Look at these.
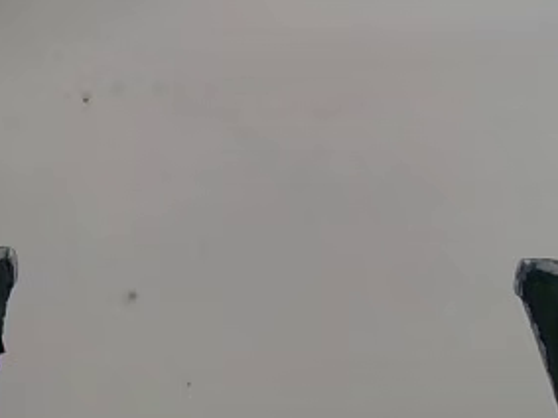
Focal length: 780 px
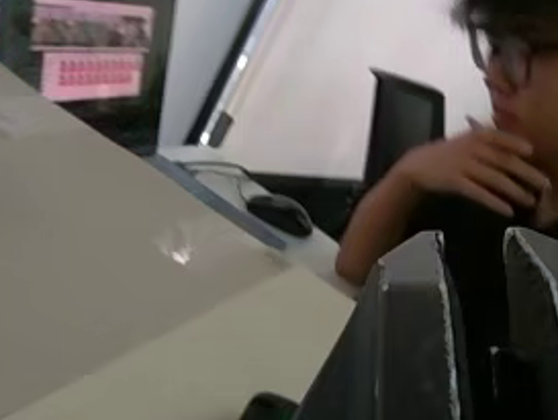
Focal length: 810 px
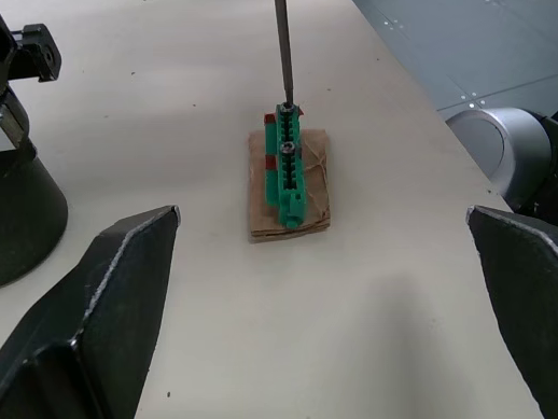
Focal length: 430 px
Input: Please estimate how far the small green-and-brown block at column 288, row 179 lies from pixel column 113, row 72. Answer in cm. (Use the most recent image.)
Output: Around 11.4 cm, point to point.
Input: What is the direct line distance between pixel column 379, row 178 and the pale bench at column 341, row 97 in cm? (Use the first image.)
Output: It's about 4.8 cm.
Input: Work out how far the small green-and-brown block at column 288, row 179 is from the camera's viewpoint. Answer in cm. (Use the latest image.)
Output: Maybe 13.7 cm.
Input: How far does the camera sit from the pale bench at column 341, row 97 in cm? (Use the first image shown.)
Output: Depth: 32.1 cm.
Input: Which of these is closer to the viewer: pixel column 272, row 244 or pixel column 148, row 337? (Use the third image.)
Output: Pixel column 148, row 337 is nearer the lens.
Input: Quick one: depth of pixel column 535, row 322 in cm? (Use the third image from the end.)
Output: It's about 10.2 cm away.
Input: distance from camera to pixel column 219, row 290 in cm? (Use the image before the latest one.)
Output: That's 58.9 cm.
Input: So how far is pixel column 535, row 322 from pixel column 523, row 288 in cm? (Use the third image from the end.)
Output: That's roughly 0.5 cm.
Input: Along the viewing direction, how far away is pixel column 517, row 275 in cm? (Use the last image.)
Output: Estimated at 7.9 cm.
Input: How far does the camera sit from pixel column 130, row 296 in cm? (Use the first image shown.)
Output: Close to 25.7 cm.
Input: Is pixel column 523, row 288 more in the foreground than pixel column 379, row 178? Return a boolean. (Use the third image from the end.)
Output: True
